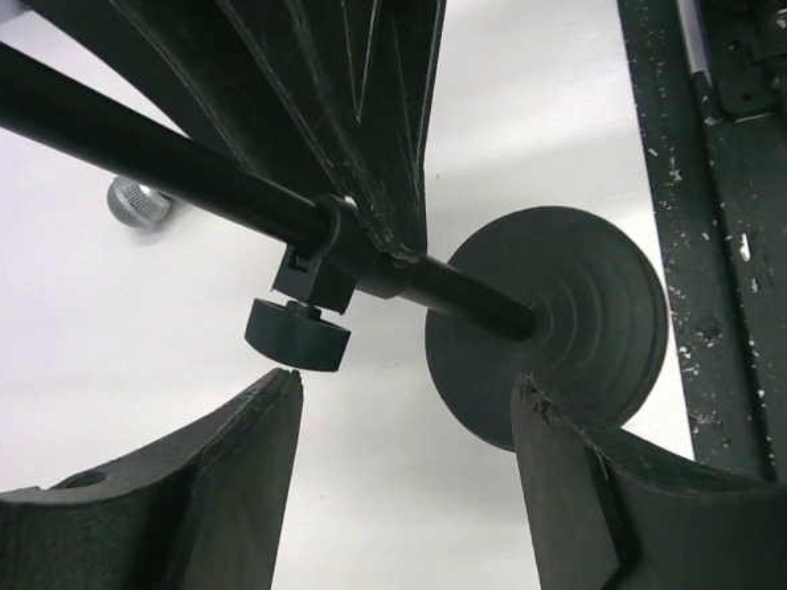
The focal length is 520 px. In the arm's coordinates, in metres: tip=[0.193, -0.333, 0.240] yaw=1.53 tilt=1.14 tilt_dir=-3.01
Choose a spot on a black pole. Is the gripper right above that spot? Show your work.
Black pole: pixel (40, 105)
Going straight down, the gripper lands at: (481, 406)
Error right in the picture ≈ -0.021 m
Error up in the picture ≈ 0.033 m
Picture right, in the arm's axes = (cos(yaw), sin(yaw)) = (cos(1.53), sin(1.53)) = (0.041, 0.999)
Picture up, in the arm's axes = (-sin(yaw), cos(yaw)) = (-0.999, 0.041)
Move = error right × picture right + error up × picture up = -0.021 × (0.041, 0.999) + 0.033 × (-0.999, 0.041) = (-0.034, -0.020) m
Goal = tip + move = (0.193, -0.333) + (-0.034, -0.020) = (0.159, -0.353) m
Length of the move = √((-0.034)² + (-0.020)²) = 0.039 m
Lined up (within 0.02 m)? 0.039 ≥ 0.02, so no
